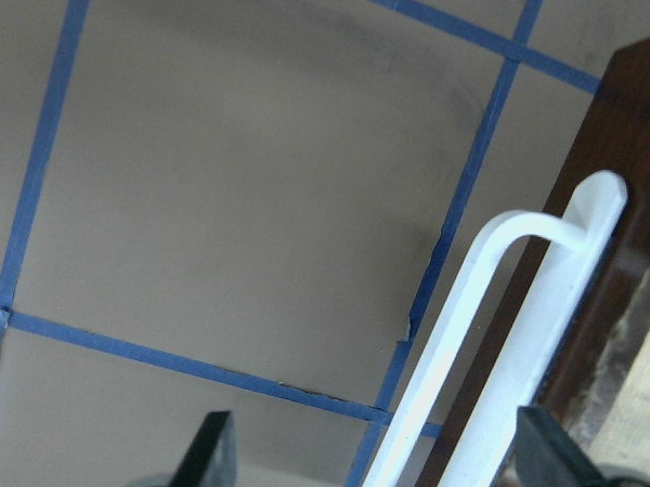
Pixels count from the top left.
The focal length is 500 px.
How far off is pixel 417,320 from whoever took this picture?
32.5 centimeters.

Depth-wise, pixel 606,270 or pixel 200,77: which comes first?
Pixel 606,270.

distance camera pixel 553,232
16.6 centimeters.

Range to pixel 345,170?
30.1 centimeters.

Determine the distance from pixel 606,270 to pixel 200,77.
22.7 centimeters.

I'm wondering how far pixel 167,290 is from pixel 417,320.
15.8 centimeters.

